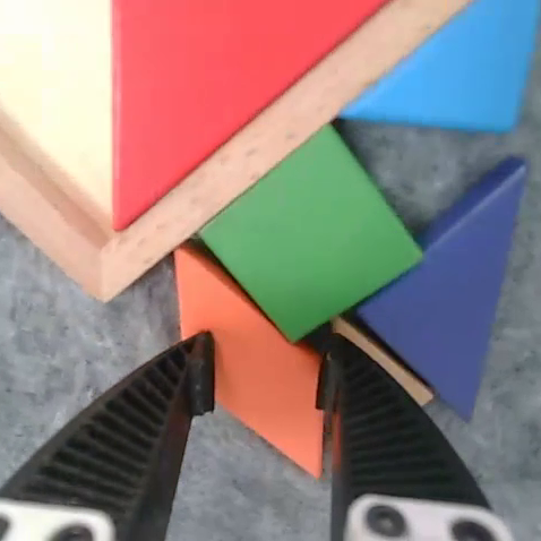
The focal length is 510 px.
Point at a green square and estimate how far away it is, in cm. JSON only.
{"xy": [310, 235], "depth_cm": 10.8}
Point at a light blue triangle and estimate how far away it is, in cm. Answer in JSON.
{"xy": [456, 71], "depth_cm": 9.6}
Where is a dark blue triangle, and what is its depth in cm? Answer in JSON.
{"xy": [451, 305], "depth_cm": 11.8}
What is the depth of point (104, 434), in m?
0.090
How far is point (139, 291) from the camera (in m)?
0.123
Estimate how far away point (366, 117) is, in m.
0.099
